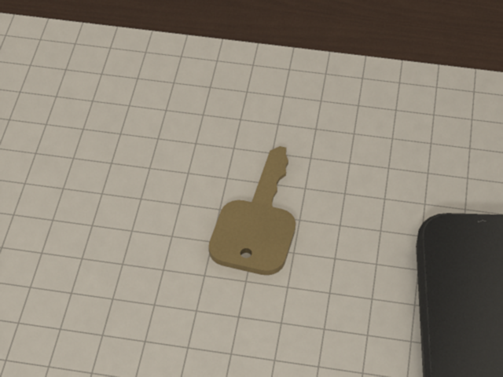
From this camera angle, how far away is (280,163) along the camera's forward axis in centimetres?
43.2

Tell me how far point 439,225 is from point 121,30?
0.153 metres

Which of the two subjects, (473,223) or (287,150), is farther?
(287,150)

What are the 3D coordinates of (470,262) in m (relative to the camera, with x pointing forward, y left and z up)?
(0.398, -0.072, -0.024)

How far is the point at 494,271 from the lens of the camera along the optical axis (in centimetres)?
39.6

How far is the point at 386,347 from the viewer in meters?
0.388

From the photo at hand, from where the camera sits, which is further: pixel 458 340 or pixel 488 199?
pixel 488 199

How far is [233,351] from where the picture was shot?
387 millimetres

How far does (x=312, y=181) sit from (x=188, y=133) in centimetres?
5.0

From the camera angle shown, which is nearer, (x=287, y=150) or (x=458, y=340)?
(x=458, y=340)

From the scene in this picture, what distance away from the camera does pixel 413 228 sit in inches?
16.43

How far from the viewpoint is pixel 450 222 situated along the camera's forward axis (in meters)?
0.409

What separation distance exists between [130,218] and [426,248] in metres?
0.102

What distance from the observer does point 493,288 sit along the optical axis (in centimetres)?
39.2

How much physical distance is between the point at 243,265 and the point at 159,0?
4.591 ft

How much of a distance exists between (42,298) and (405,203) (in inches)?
5.08

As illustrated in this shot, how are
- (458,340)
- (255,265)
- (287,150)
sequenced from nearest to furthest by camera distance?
(458,340)
(255,265)
(287,150)

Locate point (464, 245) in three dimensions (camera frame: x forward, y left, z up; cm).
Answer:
(40.3, -7.1, -1.9)

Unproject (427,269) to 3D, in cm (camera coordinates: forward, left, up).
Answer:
(39.7, -5.8, -2.6)

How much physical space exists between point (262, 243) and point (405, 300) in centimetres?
5.2

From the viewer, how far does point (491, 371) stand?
374 millimetres

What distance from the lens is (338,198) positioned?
1.396 feet

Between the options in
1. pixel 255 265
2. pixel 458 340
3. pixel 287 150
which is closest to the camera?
pixel 458 340
